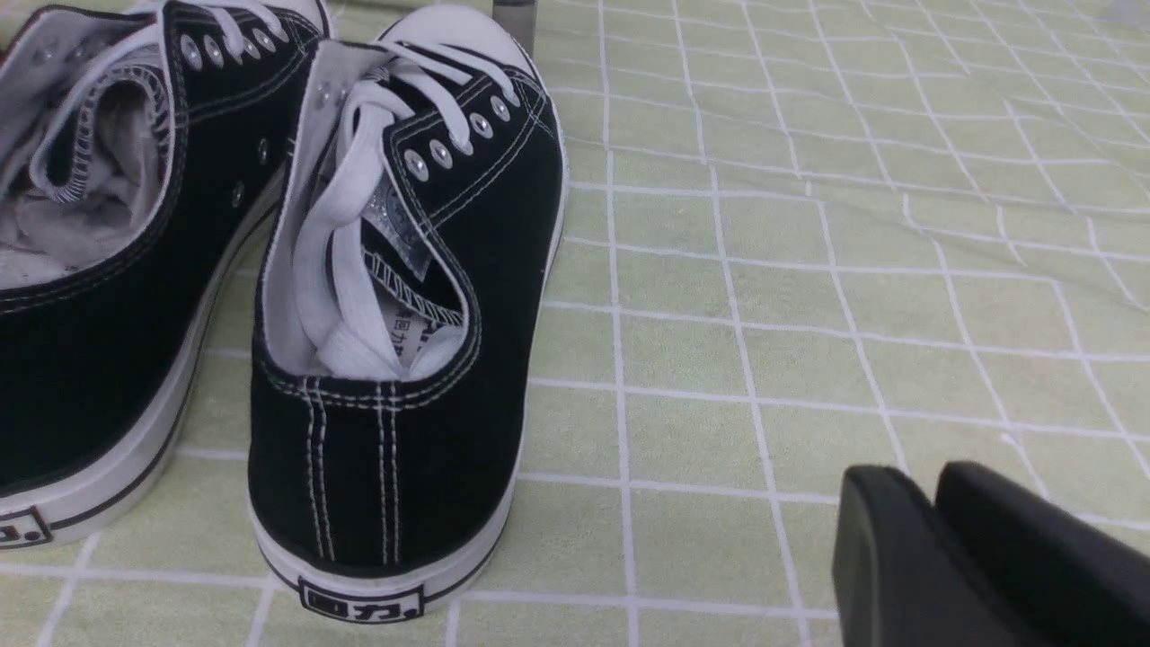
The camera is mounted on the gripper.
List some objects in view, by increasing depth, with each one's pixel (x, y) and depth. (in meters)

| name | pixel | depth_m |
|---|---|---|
| black canvas sneaker | [141, 149] | 0.223 |
| black canvas sneaker | [416, 234] | 0.239 |

